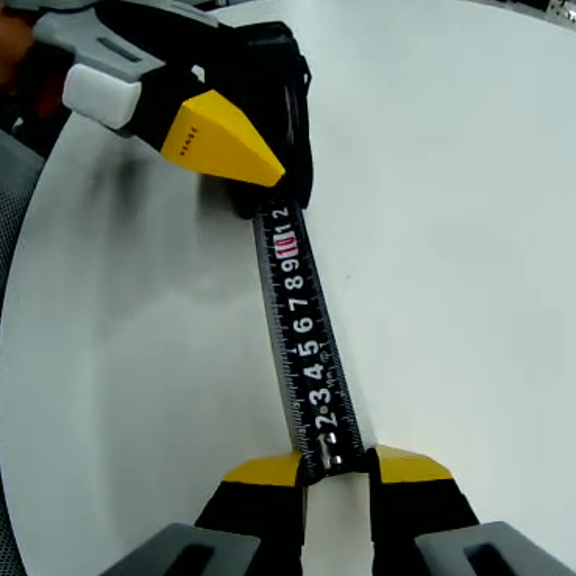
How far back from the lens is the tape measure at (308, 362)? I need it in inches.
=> About 5.0 inches
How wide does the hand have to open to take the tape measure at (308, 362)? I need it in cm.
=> About 2.4 centimetres
